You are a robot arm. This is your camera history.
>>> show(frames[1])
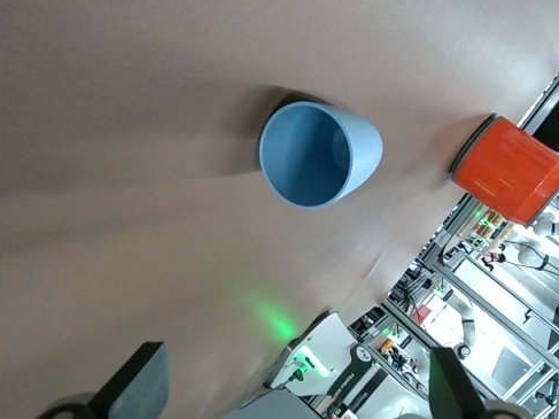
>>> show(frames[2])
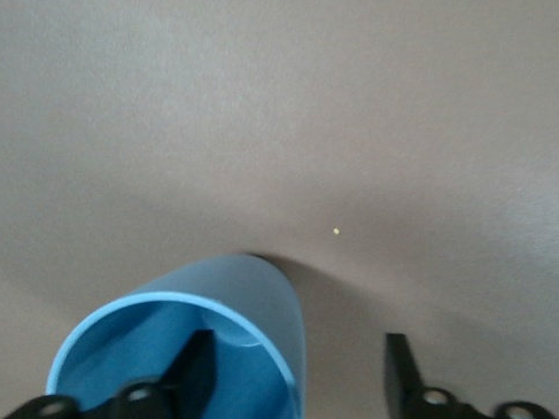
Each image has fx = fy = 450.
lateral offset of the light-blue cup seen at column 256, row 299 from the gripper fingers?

0.013 m to the left.

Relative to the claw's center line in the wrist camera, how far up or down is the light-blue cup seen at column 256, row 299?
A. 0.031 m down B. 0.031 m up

B

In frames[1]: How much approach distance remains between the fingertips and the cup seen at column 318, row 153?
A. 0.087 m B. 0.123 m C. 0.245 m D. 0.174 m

C

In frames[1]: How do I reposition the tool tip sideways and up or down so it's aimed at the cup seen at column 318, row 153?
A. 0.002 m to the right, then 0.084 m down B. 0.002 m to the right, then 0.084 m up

B

